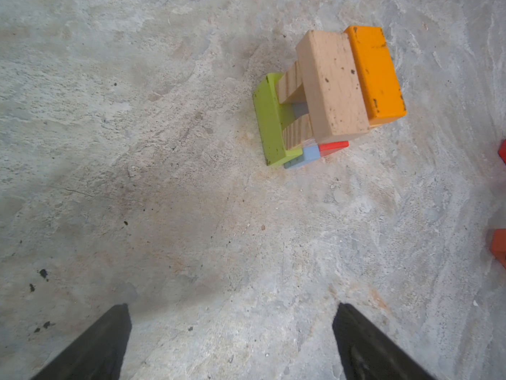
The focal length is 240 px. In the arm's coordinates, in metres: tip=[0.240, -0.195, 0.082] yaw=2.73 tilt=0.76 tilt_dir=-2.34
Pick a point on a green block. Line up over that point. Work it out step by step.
Green block: pixel (274, 114)
Spot straight below the gripper: (194, 285)
Error right in the image ~ 0.050 m
Error up in the image ~ 0.112 m
Image right, in the arm's axes = (cos(yaw), sin(yaw)) = (cos(2.73), sin(2.73)) = (-0.916, 0.400)
Image up, in the arm's axes = (-sin(yaw), cos(yaw)) = (-0.400, -0.916)
Move = error right * image right + error up * image up = 0.050 * (-0.916, 0.400) + 0.112 * (-0.400, -0.916) = (-0.091, -0.083) m
New position = tip + move = (0.240, -0.195) + (-0.091, -0.083) = (0.149, -0.278) m
Length of the move = sqrt((-0.091)**2 + (-0.083)**2) = 0.123 m
Already lined up (within 0.02 m)? 0.123 >= 0.02, so no
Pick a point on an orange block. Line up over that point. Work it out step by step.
Orange block: pixel (386, 108)
Spot straight below the gripper: (194, 285)
Error right in the image ~ 0.101 m
Error up in the image ~ 0.100 m
Image right, in the arm's axes = (cos(yaw), sin(yaw)) = (cos(2.73), sin(2.73)) = (-0.916, 0.400)
Image up, in the arm's axes = (-sin(yaw), cos(yaw)) = (-0.400, -0.916)
Move = error right * image right + error up * image up = 0.101 * (-0.916, 0.400) + 0.100 * (-0.400, -0.916) = (-0.133, -0.051) m
New position = tip + move = (0.240, -0.195) + (-0.133, -0.051) = (0.107, -0.246) m
Length of the move = sqrt((-0.133)**2 + (-0.051)**2) = 0.142 m
Already lined up (within 0.02 m)? 0.142 >= 0.02, so no
